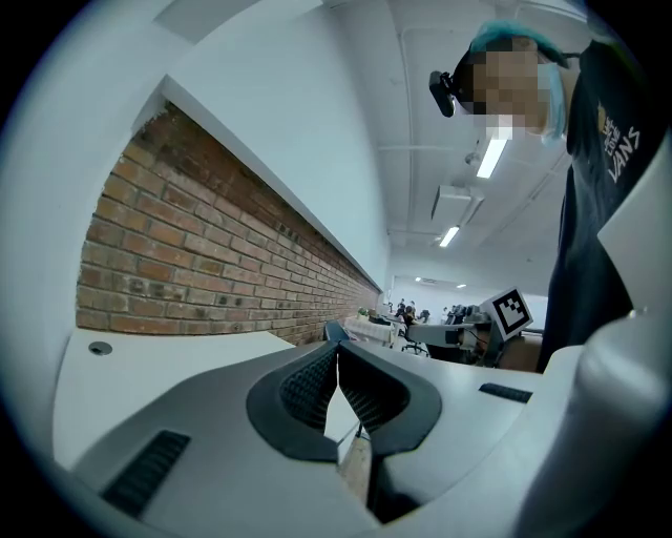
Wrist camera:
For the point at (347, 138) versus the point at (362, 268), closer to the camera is the point at (347, 138).
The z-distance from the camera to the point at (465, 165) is 183 cm.
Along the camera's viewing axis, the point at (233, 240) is 58 cm out.
